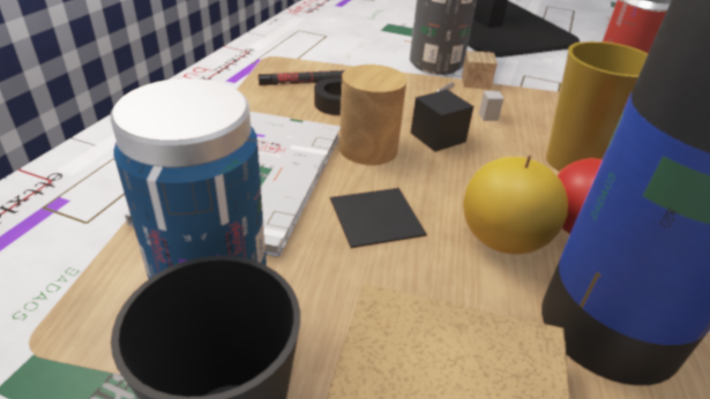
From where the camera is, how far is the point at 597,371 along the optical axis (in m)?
0.307

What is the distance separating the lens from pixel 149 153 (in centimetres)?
22.3

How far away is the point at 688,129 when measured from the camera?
0.718 feet

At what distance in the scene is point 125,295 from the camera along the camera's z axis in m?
0.335

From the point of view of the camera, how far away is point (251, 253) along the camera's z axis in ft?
0.919

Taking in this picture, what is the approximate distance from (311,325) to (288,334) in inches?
3.76

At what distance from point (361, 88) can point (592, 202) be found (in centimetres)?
21.7

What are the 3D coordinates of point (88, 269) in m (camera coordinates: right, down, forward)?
(-0.185, 0.048, 0.351)

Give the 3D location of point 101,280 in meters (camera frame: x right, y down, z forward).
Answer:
(-0.173, 0.055, 0.344)

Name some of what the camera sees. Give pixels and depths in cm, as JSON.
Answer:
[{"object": "block", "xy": [491, 105], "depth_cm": 54.1}, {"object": "cup", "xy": [591, 100], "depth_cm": 42.6}, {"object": "cylinder", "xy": [371, 113], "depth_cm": 44.0}, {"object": "jar", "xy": [443, 14], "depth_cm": 59.0}]

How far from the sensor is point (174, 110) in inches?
9.46

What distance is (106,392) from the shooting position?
280 mm

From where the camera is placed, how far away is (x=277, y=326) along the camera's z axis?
244mm
